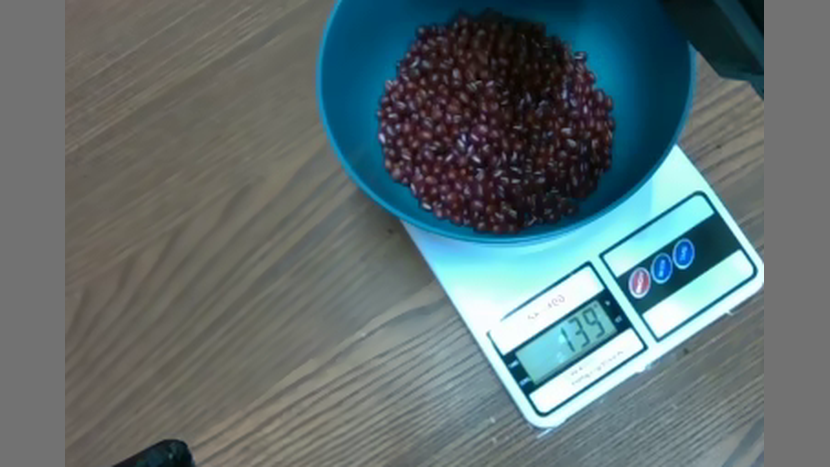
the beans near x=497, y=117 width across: 0.121 m
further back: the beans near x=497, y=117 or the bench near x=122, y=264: The bench
